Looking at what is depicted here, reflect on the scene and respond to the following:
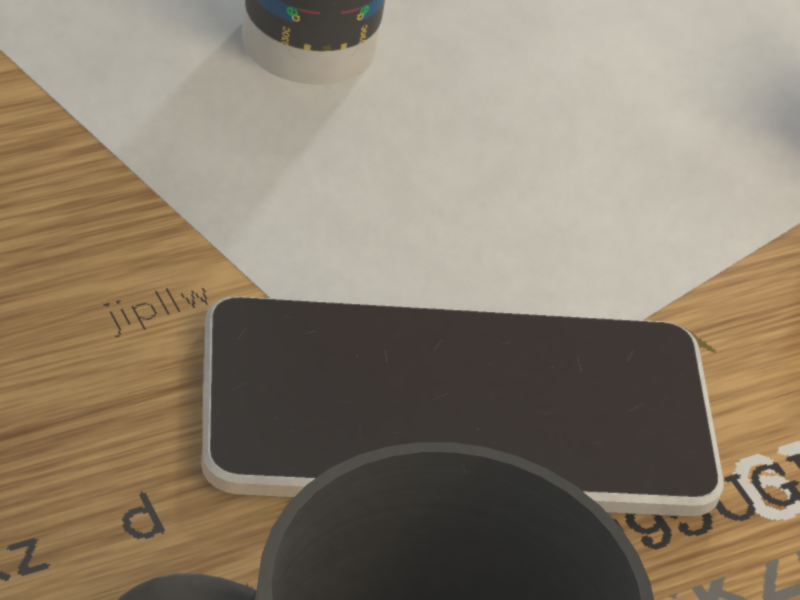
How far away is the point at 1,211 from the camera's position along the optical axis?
0.726m

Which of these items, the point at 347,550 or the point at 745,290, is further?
the point at 745,290

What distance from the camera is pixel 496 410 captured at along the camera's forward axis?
68.3cm

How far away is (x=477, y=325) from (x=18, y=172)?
15.9 cm

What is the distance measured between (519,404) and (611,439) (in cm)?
2.9

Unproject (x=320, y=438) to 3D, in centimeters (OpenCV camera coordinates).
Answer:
(-2.3, 4.0, 66.6)

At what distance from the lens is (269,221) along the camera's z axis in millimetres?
738

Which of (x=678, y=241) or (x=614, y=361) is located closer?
(x=614, y=361)

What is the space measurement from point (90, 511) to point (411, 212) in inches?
6.45

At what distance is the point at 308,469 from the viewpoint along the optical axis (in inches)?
25.88

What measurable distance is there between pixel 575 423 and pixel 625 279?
0.247ft

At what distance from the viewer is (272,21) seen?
775 millimetres

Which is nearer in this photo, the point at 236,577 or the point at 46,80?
the point at 236,577

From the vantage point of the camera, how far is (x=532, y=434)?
0.678 m

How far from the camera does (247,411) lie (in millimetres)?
670

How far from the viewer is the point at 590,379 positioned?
0.697m

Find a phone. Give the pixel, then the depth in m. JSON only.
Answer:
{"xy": [461, 388], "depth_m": 0.687}

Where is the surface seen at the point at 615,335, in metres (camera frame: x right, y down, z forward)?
(0.067, 0.011, 0.711)
